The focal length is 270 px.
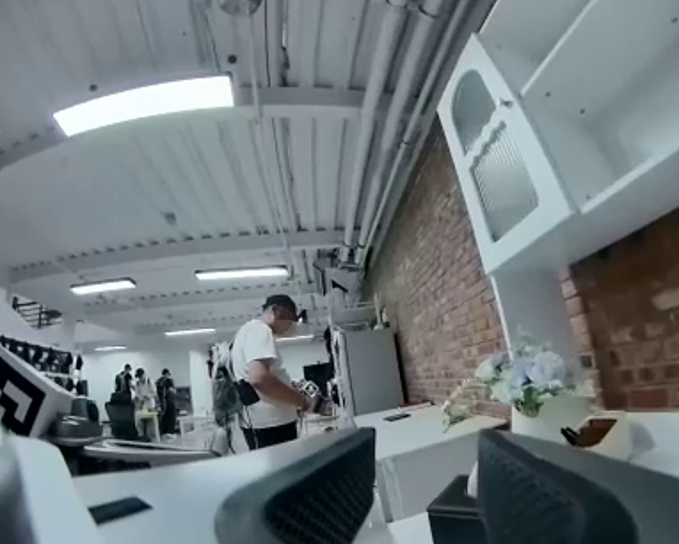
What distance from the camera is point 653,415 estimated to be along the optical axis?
261 mm

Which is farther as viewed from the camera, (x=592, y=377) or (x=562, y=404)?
(x=592, y=377)

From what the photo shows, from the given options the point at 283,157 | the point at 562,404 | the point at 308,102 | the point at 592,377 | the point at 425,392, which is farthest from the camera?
the point at 283,157

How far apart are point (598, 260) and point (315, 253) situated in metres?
3.561

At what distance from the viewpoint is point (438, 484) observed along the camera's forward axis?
2.648 feet

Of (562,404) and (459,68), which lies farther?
(459,68)

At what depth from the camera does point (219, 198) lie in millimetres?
2742

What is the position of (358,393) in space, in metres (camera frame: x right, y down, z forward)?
(0.132, 1.112, 2.320)

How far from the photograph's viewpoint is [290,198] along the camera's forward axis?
279.7 cm

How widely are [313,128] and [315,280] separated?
8.727 ft

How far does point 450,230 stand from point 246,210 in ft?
7.539

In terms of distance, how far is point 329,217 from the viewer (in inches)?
124.72

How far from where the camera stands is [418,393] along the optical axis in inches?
81.02

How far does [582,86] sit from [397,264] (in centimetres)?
212.8

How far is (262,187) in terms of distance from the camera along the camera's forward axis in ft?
8.696

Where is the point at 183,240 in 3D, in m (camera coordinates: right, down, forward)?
(-1.946, -0.402, 3.339)

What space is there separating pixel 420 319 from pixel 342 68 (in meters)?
1.832

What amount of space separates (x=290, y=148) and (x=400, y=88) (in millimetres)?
1151

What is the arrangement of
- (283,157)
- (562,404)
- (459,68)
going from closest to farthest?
(562,404), (459,68), (283,157)

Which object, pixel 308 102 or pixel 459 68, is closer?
pixel 459 68

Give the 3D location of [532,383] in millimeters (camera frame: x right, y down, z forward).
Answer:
(302, 179, 329)

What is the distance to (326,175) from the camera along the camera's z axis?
252.3 centimetres

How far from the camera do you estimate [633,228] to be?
0.346 metres
